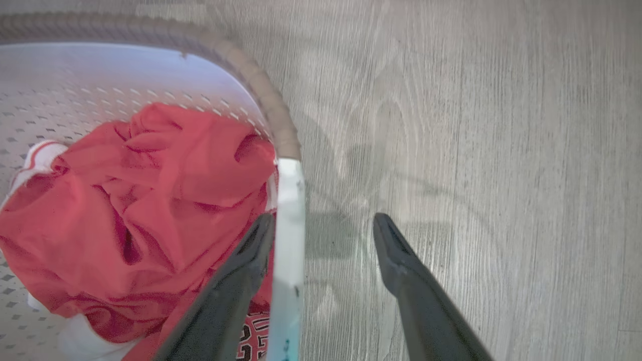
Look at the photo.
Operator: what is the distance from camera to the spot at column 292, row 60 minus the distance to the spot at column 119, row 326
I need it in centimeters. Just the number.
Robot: 6.7
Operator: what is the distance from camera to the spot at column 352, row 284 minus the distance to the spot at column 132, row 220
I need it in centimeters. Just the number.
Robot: 6.3
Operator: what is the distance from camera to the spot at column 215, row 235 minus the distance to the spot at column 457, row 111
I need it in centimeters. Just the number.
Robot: -7.0
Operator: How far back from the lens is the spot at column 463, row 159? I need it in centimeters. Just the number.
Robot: 24.2
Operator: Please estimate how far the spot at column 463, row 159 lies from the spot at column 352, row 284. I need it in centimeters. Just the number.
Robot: 16.3
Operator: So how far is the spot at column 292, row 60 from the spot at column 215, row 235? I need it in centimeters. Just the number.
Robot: 18.9
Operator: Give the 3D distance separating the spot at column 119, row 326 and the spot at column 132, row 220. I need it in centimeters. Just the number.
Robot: 9.4
